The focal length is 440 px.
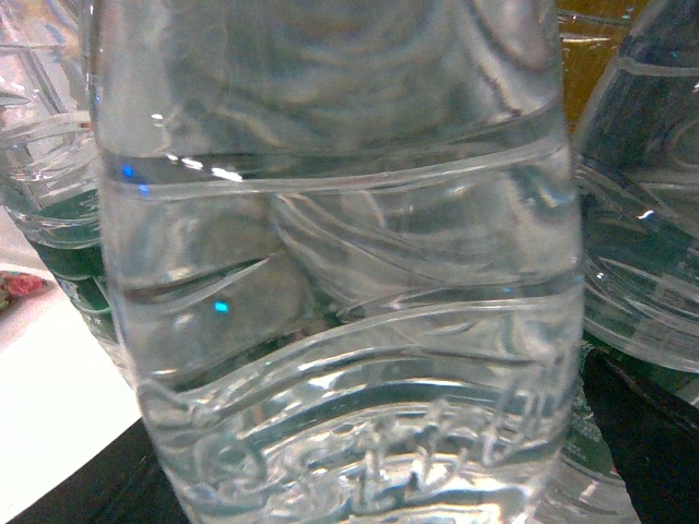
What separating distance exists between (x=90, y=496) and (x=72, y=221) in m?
0.105

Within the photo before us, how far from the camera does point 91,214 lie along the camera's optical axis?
139 mm

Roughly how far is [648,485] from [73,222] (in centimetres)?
16.6

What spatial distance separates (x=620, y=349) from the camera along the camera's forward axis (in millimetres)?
95

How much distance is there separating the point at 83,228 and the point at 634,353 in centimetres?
16.1

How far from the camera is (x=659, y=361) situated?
0.096 metres

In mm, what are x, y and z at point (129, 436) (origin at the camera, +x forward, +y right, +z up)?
(75, -40, -29)

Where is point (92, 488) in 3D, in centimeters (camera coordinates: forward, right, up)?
(6.5, -4.0, -3.3)

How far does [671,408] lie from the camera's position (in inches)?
3.00

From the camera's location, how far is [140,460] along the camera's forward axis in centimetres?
7.1

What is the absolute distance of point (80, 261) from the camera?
0.150 metres

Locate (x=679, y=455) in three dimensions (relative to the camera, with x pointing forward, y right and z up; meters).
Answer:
(0.072, 0.053, -0.031)

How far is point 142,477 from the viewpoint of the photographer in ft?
0.226

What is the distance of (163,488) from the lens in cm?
7.2

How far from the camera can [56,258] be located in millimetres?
151
